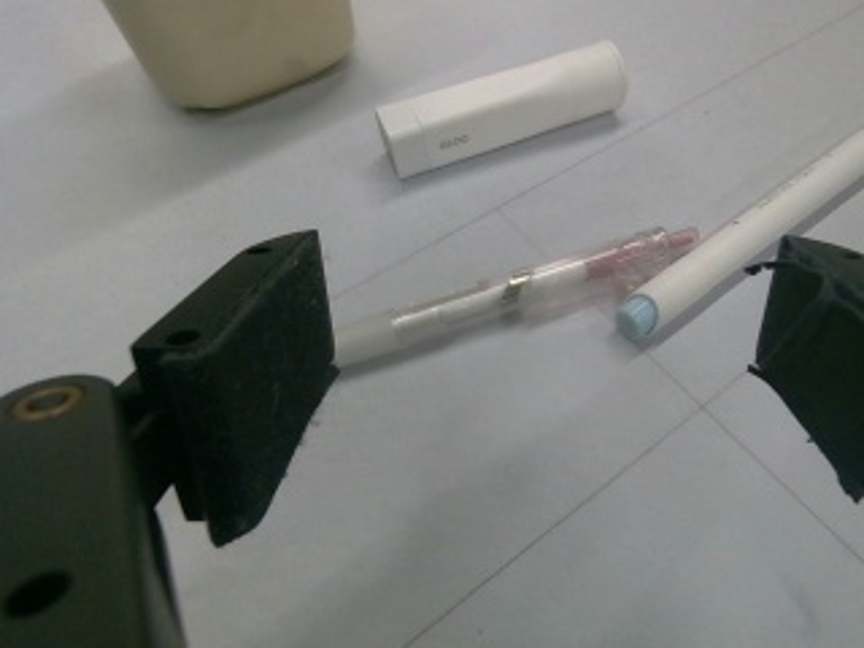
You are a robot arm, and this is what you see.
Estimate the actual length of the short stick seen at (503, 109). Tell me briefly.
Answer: It comes to about 88 mm.
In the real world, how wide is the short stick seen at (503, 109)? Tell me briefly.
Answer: Roughly 24 mm.
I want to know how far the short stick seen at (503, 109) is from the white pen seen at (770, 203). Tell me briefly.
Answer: Around 92 mm.
